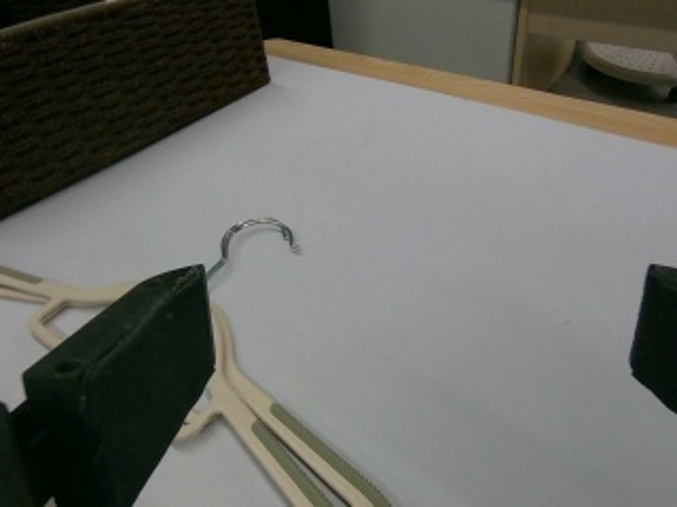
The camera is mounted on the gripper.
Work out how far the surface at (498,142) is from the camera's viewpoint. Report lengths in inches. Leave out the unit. 15.5
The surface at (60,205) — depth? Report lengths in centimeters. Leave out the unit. 41.0
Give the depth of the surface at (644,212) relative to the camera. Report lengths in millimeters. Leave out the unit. 305
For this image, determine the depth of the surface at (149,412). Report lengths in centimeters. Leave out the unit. 7.3
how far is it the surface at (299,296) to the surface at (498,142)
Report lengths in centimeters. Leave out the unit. 23.0
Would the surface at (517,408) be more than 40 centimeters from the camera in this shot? No.
